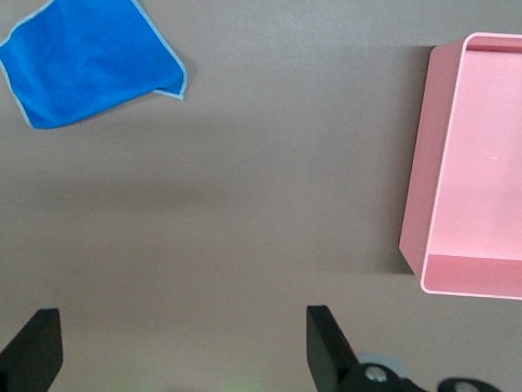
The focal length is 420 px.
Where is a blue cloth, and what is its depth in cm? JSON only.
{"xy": [88, 53], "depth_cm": 58.6}
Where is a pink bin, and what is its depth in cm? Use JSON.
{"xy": [480, 213], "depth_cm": 60.2}
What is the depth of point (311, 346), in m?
0.14
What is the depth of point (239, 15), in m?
0.57
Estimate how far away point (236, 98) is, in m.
0.59
